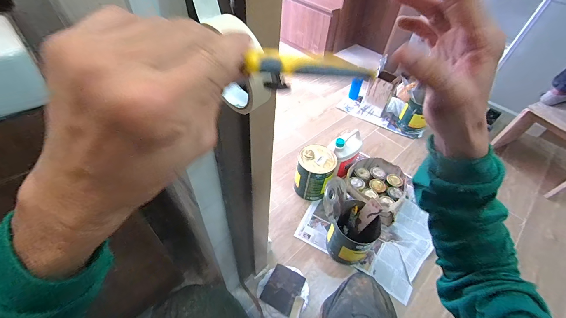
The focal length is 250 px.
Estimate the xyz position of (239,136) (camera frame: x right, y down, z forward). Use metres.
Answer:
(-0.080, -0.041, 0.464)

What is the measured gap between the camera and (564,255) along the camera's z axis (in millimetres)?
1080

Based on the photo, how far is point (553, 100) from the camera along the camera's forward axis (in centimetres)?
132.5

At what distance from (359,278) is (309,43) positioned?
70.64 inches

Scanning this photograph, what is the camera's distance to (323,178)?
1030 millimetres

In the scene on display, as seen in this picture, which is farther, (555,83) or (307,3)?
(307,3)

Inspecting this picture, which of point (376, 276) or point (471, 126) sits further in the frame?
point (376, 276)

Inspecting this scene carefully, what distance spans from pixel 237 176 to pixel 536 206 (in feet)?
4.717

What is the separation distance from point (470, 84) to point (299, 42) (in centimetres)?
211.5

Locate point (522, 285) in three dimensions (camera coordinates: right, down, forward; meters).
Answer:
(0.281, 0.149, 0.292)

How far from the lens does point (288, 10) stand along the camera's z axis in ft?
6.447

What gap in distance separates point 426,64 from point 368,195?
96.1cm

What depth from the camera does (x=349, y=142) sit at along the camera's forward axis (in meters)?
1.162

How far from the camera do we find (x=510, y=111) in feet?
5.219

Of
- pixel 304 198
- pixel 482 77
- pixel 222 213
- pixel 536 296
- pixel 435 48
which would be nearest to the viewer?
pixel 482 77

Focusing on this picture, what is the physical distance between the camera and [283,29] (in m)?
2.083

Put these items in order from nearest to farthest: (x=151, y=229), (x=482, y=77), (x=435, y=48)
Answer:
(x=482, y=77), (x=435, y=48), (x=151, y=229)

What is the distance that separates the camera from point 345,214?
979mm

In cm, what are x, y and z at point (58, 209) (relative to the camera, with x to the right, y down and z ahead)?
(-11.3, 2.5, 12.6)

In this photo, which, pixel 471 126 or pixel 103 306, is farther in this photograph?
pixel 103 306

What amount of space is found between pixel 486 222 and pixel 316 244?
30.88 inches

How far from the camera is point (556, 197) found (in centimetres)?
132.1

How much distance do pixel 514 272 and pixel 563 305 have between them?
4.220 feet
